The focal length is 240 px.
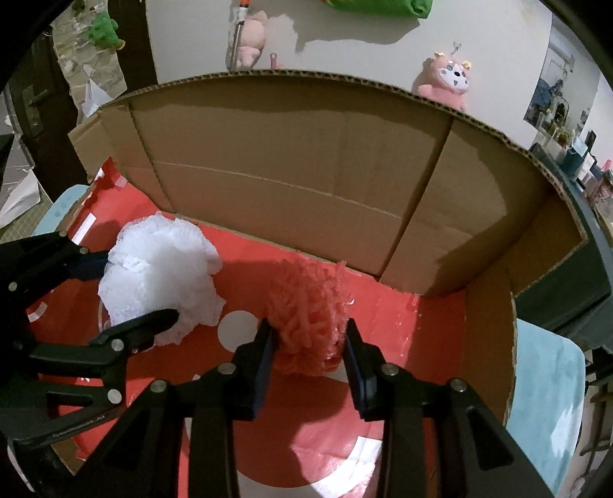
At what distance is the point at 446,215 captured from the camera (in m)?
0.109

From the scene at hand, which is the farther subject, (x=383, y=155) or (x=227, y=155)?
(x=227, y=155)

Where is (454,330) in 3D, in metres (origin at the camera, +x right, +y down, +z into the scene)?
(0.106, 0.047, 0.141)

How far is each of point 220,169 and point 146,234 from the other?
6.6 cm

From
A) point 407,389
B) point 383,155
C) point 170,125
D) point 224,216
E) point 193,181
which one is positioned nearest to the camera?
point 407,389

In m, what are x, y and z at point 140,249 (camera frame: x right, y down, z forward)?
(-0.097, -0.009, 0.112)

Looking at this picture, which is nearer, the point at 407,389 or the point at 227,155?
the point at 407,389

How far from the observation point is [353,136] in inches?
3.81

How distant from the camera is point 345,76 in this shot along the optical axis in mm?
71

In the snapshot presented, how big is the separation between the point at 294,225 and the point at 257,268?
0.156ft

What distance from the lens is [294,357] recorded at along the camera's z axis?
0.348 feet

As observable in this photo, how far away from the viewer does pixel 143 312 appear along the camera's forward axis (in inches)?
4.22

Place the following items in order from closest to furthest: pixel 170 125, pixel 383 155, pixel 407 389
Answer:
1. pixel 407 389
2. pixel 383 155
3. pixel 170 125

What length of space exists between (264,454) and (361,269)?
6.05 inches

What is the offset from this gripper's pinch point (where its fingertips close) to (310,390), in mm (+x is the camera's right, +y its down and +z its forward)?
(1, 47, 12)

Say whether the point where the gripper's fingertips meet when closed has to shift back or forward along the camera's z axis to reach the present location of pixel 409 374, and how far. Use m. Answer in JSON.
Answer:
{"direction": "back", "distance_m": 0.056}

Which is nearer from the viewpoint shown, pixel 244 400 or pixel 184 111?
pixel 244 400

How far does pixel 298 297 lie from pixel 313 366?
0.034m

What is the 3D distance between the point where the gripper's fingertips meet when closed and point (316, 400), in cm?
5.4

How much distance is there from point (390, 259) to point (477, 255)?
0.203 feet

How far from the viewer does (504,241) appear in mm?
102

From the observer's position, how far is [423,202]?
0.110 meters

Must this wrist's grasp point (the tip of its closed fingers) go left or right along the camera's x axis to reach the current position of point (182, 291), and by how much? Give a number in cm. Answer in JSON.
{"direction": "left", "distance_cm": 7.3}

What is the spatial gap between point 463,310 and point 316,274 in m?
0.115

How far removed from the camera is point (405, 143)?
0.293 ft

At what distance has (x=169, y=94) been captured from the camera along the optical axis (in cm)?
9.9

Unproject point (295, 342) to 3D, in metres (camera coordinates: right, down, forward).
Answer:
(-0.005, 0.034, 0.102)
